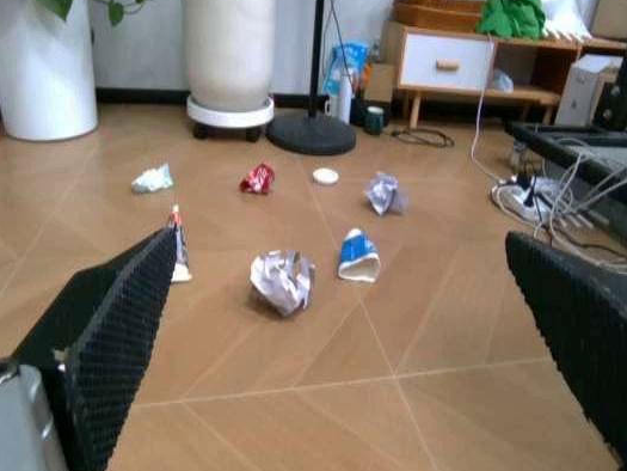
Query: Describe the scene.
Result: Several bits of litter, including crumpled paper, a tube and a blue and white paper cup, lie on a brown floor between two black gripper fingers. Behind them are large white planters, a round black stand base and a low wooden cabinet with a white drawer. A tangle of cables and a power strip sits on the right.
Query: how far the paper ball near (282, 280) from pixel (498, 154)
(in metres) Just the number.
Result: 1.49
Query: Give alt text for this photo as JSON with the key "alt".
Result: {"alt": "Crumpled paper and other litter scattered on a brown floor, seen between two black gripper fingers"}
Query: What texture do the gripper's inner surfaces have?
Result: Ridged, with small bumps
